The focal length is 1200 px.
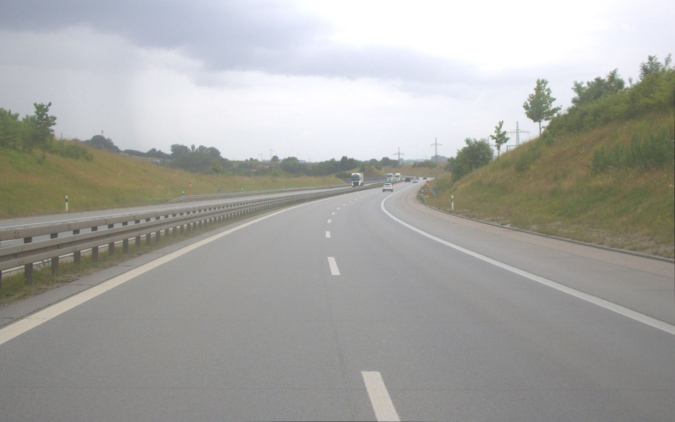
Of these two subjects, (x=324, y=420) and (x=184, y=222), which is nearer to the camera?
(x=324, y=420)

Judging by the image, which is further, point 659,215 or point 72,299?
point 659,215

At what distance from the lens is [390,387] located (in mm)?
9467

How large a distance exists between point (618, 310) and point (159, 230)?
17539 mm

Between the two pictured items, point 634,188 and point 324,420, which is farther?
point 634,188

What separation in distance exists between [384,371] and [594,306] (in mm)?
7025

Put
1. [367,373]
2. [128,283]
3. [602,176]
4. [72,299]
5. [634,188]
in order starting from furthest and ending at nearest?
[602,176] → [634,188] → [128,283] → [72,299] → [367,373]

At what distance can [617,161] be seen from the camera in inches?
2210

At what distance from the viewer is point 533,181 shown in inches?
3087

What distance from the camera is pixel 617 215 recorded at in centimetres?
4262

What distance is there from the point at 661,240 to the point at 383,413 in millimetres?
26233

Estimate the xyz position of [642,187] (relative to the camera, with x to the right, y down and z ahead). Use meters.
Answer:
(11.67, -0.70, 45.75)

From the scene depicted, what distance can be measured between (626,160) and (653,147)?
20.9 ft

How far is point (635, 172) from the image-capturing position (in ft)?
166

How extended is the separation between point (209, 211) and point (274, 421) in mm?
36104

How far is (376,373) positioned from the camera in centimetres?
1001

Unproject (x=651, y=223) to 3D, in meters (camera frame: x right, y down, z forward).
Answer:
(9.79, 0.50, 37.31)

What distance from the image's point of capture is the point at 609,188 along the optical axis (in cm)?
5091

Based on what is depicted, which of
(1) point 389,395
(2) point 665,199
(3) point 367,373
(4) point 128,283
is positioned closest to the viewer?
(1) point 389,395

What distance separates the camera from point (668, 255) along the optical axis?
2857 centimetres

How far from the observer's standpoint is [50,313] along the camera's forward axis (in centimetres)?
1445

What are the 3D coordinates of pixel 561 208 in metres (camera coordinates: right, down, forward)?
(10.12, 0.06, 53.88)

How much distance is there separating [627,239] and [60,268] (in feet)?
61.1
